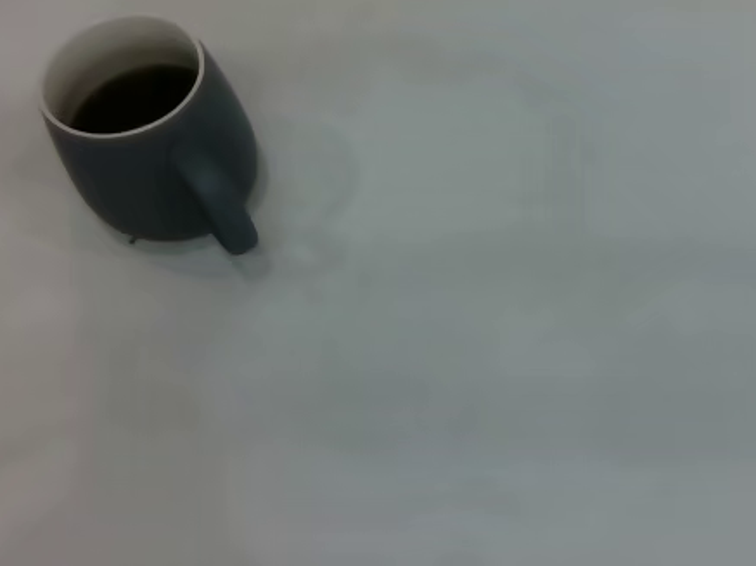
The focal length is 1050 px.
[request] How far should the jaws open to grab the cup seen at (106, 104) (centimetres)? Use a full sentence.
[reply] The cup seen at (106, 104) is roughly 9 centimetres across.
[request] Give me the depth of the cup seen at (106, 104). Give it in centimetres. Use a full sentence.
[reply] Seen from the camera, the cup seen at (106, 104) lies at a depth of 54 centimetres.
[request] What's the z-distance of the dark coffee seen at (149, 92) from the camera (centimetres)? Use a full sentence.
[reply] The depth of the dark coffee seen at (149, 92) is 55 centimetres.
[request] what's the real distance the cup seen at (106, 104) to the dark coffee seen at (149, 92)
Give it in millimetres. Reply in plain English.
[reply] Straight-line distance, the cup seen at (106, 104) to the dark coffee seen at (149, 92): 22 millimetres.
